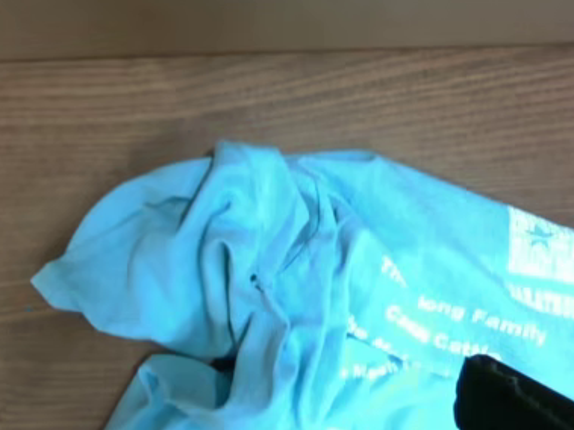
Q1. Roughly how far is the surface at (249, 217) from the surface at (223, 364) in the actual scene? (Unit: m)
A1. 0.090

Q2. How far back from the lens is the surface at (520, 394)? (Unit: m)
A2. 0.083

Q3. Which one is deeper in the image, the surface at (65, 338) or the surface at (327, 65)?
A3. surface at (327, 65)

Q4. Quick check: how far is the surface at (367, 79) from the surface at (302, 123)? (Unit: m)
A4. 0.056

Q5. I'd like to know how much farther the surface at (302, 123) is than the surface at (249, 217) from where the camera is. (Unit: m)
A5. 0.056

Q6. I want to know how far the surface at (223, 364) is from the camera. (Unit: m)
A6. 0.293

